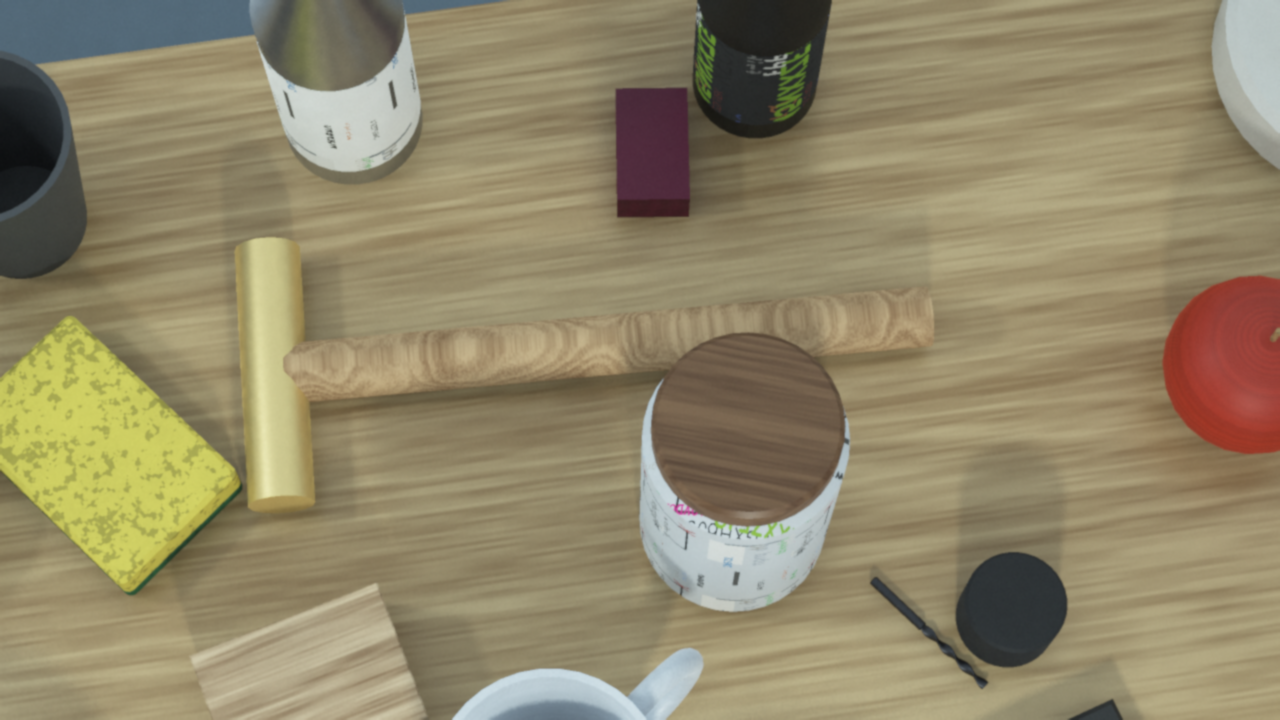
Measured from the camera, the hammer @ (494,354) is 1.065 m away.
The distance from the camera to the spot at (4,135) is 1.088 m.
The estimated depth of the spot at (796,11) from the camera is 1.022 m.
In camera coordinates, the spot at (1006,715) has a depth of 1.046 m.
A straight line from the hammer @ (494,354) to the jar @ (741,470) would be 0.172 m long.
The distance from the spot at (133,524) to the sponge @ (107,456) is 0.031 m.
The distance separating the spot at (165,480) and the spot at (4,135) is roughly 0.164 m.
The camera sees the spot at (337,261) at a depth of 1.103 m.
